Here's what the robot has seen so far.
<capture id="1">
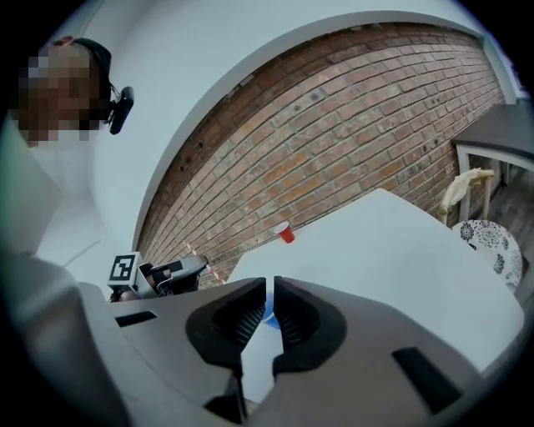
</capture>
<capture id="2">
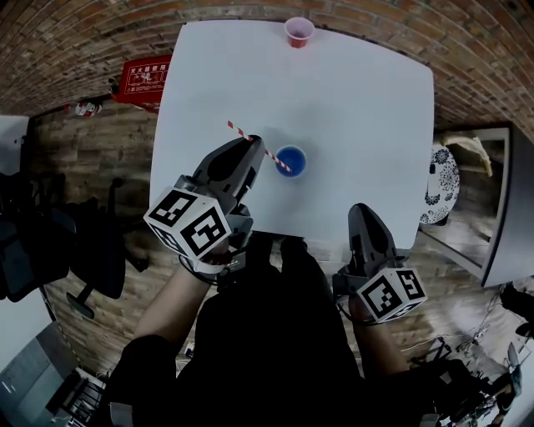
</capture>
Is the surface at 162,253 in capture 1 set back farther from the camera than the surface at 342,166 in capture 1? yes
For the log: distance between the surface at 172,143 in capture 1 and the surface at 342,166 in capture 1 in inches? 32
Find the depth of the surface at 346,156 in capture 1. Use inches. 18
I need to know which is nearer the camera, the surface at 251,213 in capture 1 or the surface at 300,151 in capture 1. surface at 300,151 in capture 1
